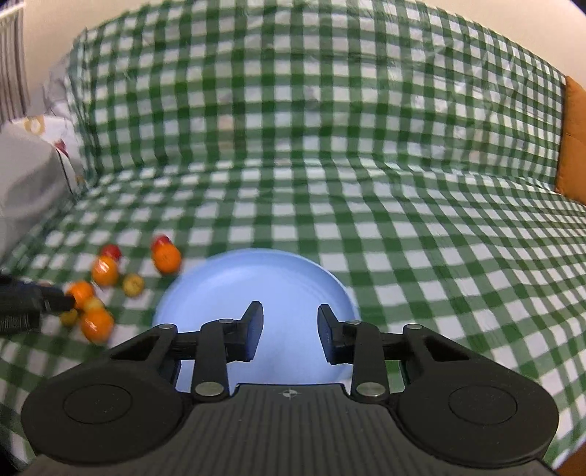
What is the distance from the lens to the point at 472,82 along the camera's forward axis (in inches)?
18.88

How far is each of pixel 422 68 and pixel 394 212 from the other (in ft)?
1.241

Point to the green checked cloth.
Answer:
(403,219)

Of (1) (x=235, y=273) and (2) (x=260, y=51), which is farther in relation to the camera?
(2) (x=260, y=51)

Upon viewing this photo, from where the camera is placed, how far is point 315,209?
17.10 inches

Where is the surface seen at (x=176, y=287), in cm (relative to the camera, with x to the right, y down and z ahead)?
(-12.4, 4.6, 27.7)

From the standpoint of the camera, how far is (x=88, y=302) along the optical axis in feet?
0.836

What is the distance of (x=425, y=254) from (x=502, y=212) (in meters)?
0.293

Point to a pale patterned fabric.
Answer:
[72,135]

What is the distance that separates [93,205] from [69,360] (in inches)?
13.66

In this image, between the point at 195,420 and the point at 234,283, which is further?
the point at 234,283

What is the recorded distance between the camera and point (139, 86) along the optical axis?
0.460 meters

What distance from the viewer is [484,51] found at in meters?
0.438

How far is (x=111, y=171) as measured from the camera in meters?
0.549

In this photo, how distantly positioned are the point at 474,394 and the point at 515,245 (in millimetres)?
499

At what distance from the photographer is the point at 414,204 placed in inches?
17.79

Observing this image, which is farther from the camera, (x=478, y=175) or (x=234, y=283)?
(x=478, y=175)

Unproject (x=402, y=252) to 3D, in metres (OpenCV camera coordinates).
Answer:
(0.158, 0.009, 0.367)

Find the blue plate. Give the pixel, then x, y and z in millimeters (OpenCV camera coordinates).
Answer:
(256, 278), at (-41, 38, 318)

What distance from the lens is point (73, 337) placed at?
234 mm
